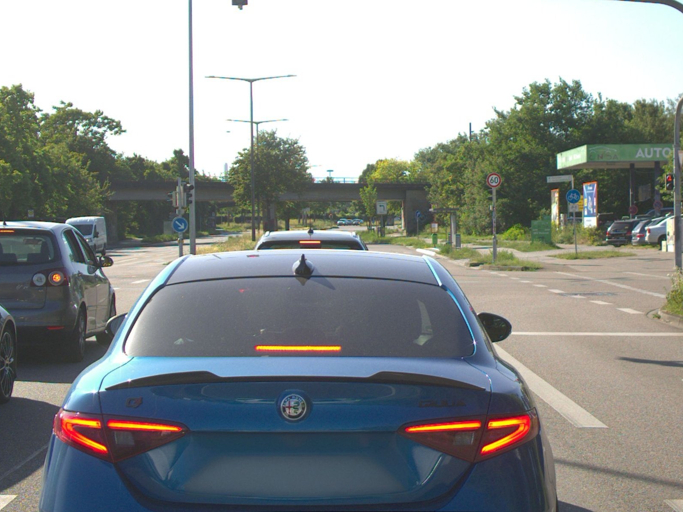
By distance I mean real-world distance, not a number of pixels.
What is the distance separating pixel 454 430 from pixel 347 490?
387 millimetres

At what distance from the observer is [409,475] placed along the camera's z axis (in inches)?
183

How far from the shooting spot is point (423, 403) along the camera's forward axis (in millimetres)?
4561

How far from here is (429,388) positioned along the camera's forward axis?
15.7 feet

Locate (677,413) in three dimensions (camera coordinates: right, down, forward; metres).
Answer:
(2.87, 1.33, 12.44)

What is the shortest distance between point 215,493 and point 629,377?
1142 cm

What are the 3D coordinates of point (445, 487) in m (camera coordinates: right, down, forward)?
(0.32, 0.72, 4.57)

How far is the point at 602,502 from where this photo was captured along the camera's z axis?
26.8ft

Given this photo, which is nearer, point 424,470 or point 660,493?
point 424,470

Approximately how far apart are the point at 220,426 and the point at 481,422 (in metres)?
0.83

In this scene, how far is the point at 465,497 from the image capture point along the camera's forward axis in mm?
4640

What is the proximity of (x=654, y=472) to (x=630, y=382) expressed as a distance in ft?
18.0

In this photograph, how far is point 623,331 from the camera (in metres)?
21.5

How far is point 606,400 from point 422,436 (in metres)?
8.89

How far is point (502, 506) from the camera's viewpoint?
4.64 m

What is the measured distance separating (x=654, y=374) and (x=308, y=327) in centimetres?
1145

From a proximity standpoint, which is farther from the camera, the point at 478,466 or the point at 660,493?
the point at 660,493

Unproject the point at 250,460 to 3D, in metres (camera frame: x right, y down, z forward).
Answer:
(-0.28, 0.62, 4.46)

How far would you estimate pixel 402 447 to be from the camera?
181 inches

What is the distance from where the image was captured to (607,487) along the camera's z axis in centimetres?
868

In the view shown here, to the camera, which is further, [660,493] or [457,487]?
[660,493]
